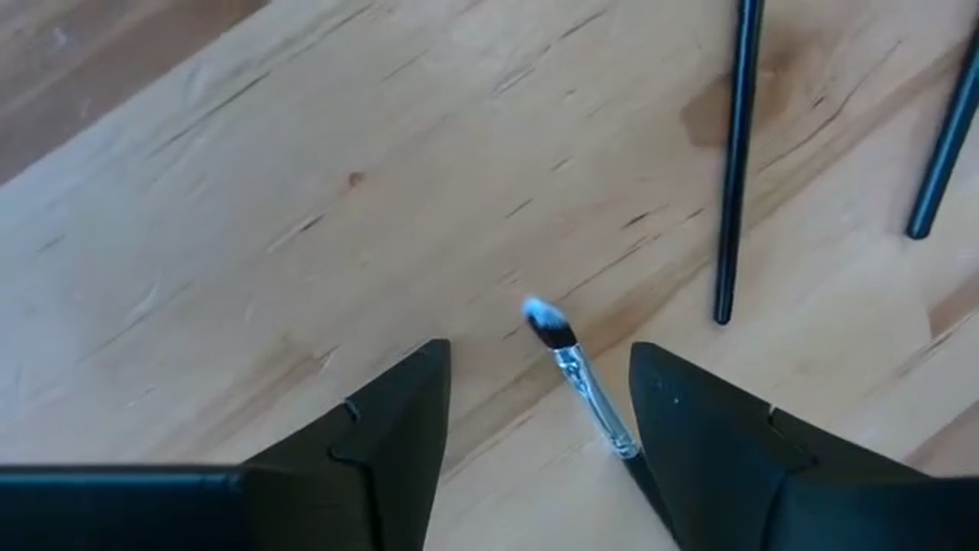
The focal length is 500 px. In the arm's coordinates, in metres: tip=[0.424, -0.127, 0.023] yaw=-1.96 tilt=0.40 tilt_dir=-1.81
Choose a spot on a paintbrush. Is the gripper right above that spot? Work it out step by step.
Paintbrush: pixel (578, 377)
Spot straight below the gripper: (525, 354)
Error right in the picture ≈ 0.014 m
Error up in the picture ≈ -0.008 m
Picture right, in the arm's axes = (cos(yaw), sin(yaw)) = (cos(-1.96), sin(-1.96)) = (-0.379, -0.925)
Picture up, in the arm's axes = (-sin(yaw), cos(yaw)) = (0.925, -0.379)
Move = error right · picture right + error up · picture up = 0.014 · (-0.379, -0.925) + (-0.008) · (0.925, -0.379) = (-0.013, -0.010) m
New position = tip + move = (0.424, -0.127) + (-0.013, -0.010) = (0.411, -0.137) m
Distance to move = √((-0.013)² + (-0.010)²) = 0.016 m
Lined up (within 0.02 m)? 0.016 < 0.02, so yes
